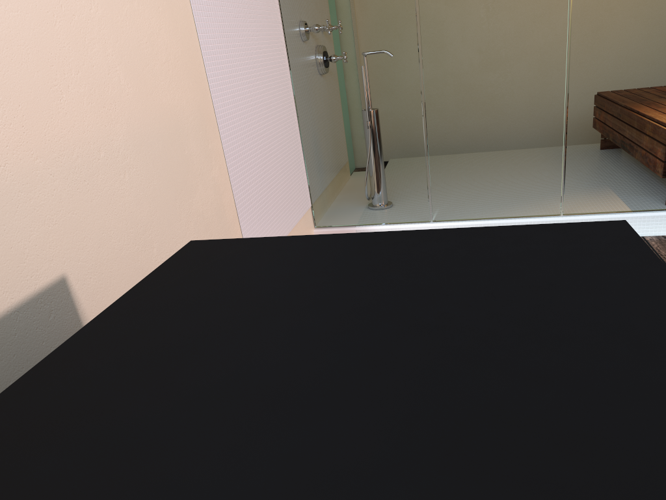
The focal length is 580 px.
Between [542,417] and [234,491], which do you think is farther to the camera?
[542,417]

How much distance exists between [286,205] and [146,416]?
7.49ft

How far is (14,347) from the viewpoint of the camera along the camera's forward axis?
1.11 metres

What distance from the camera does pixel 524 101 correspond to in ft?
9.32

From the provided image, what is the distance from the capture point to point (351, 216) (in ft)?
10.7

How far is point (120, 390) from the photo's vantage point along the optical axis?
650 millimetres

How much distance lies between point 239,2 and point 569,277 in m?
2.05

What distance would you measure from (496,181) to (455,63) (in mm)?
640

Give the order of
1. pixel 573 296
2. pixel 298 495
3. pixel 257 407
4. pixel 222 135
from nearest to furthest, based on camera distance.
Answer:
pixel 298 495 < pixel 257 407 < pixel 573 296 < pixel 222 135

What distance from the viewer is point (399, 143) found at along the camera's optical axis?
120 inches

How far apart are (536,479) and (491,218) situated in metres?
2.79

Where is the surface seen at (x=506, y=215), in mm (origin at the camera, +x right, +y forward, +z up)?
(932, 3100, 308)

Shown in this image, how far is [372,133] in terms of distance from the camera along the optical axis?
3.05 meters

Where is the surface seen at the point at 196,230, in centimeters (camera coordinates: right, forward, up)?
(-44, 187, 14)

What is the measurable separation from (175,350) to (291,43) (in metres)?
2.56

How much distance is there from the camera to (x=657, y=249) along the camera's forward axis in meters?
2.81

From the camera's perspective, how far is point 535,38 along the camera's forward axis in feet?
8.93

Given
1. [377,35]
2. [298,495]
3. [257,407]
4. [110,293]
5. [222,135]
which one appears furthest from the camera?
[377,35]

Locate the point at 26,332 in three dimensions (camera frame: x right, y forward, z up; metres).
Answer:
(-0.61, 1.14, -0.12)

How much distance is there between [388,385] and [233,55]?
77.9 inches

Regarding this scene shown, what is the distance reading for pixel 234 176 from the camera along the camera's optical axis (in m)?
2.20

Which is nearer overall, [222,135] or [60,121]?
[60,121]
